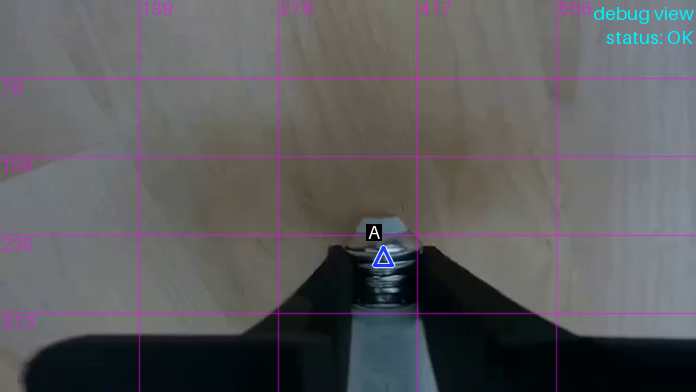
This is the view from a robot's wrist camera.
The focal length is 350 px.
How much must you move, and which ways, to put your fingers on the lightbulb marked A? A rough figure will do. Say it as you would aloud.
Zero centimetres to the left / one centimetre up / one centimetre back
